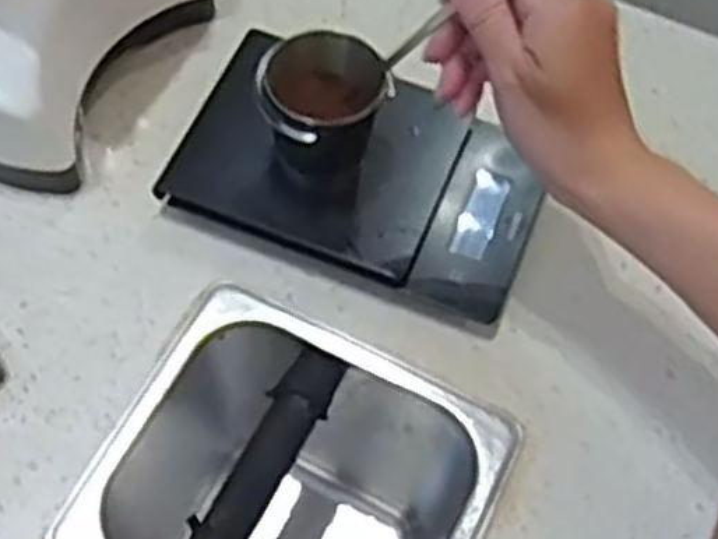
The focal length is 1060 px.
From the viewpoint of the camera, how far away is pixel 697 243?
0.42 metres

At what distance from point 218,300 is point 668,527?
0.24 m

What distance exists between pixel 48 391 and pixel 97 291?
57 millimetres

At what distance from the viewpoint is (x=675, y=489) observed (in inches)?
20.01

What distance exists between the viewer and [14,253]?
0.54m

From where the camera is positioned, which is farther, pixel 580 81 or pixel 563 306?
pixel 563 306

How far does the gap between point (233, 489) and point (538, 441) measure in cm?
14.8

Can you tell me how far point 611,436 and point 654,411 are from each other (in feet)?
0.09

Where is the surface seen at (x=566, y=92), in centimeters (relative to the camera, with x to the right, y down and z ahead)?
(8.2, -7.0, 42.1)

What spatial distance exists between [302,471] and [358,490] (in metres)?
0.04

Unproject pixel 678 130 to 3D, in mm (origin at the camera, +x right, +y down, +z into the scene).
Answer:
(185, -81, 618)

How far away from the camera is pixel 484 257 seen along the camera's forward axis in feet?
1.78

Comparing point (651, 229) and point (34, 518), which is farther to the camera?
point (34, 518)

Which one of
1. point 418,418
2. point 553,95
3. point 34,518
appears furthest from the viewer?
point 418,418

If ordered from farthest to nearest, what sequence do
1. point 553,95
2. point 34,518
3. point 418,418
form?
point 418,418, point 34,518, point 553,95

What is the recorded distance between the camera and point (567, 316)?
0.55m

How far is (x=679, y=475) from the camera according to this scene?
511 mm

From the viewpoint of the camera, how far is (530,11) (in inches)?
16.68

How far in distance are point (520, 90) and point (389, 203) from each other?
0.474 ft

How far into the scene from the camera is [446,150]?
56.8cm

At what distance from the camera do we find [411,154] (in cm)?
56.9

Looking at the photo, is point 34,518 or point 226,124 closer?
point 34,518

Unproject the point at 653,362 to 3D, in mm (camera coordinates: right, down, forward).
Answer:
(148, 47, 539)
